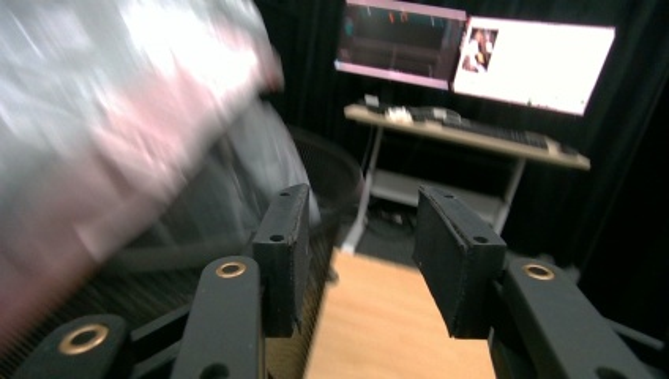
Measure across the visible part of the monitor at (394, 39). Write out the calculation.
True span ≈ 58.6 cm
Edges: (341, 30), (458, 51)
Apparent span = √((458 - 341)² + (51 - 30)²) = 119 px
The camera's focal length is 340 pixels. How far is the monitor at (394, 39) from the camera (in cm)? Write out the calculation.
Distance = focal length · true span / apparent span = 340 · 58.6 / 119 = 167.4 cm
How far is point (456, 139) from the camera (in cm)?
138.2
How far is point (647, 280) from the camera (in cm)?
102.0
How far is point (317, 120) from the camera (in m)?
2.21
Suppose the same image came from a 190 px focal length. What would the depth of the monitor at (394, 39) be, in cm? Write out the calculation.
Distance = focal length · true span / apparent span = 190 · 58.6 / 119 = 93.6 cm
